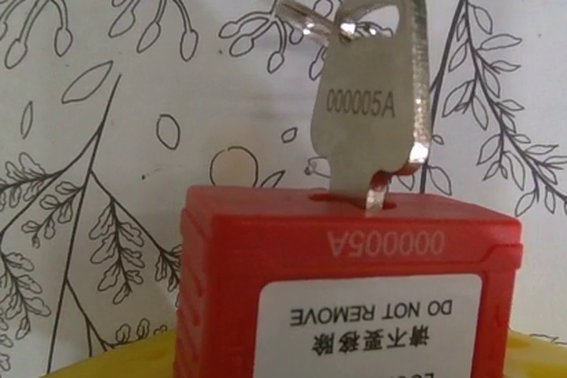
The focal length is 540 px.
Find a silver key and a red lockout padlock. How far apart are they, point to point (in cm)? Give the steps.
Silver key: pixel (370, 126), depth ≈ 6.6 cm
Red lockout padlock: pixel (345, 311), depth ≈ 5.7 cm
Offset in the image plane ≈ 2.0 cm
Depth offset = 6.6 - 5.7 = 0.9 cm
Total distance = √(offset in the image plane² + depth offset²) = √(2.0² + 0.9²) = 2.2 cm
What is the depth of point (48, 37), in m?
0.10
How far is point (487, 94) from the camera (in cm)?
9.4
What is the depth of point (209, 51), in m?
0.10
